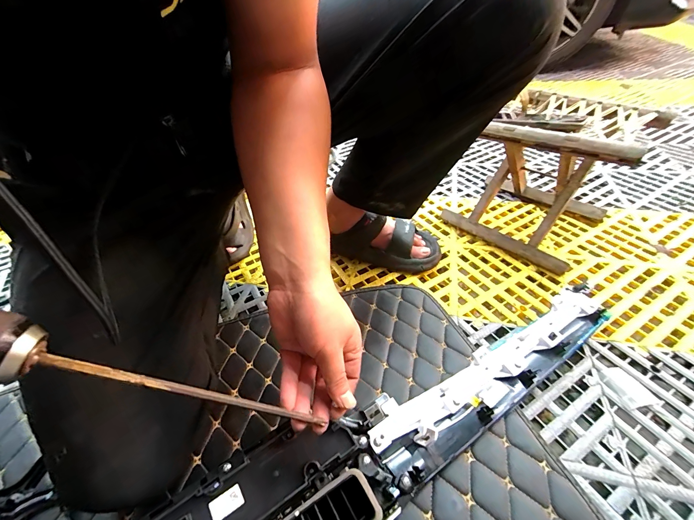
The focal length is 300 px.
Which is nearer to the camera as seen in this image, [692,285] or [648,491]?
[648,491]

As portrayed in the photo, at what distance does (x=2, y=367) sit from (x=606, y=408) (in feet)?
1.99

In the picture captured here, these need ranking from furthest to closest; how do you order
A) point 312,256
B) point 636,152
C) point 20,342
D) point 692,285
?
point 692,285, point 636,152, point 312,256, point 20,342

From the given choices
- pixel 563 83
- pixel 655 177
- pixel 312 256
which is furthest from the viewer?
pixel 563 83

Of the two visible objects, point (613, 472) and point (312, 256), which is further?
point (613, 472)

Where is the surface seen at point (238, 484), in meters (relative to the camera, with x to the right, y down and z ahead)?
(-0.113, 0.235, 0.314)

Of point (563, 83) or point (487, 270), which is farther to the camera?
point (563, 83)

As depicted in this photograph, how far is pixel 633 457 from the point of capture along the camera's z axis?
0.36m

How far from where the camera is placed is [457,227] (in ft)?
2.31

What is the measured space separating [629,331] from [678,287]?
0.16 metres

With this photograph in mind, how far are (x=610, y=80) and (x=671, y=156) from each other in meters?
1.04

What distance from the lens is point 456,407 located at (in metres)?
0.39

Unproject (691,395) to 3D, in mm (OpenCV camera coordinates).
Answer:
(474, 187, 414)

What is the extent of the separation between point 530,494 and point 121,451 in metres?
0.43

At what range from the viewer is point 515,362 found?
0.42m

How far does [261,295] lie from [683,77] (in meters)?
2.42

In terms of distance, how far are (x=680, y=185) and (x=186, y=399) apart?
4.032 ft

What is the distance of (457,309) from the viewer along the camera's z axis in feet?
1.78

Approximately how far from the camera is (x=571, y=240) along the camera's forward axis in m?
0.66

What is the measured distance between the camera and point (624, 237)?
653 mm

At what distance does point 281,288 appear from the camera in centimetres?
28.5

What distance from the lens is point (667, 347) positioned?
463 millimetres

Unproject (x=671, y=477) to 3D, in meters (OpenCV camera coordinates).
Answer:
(0.375, 0.252, 0.348)
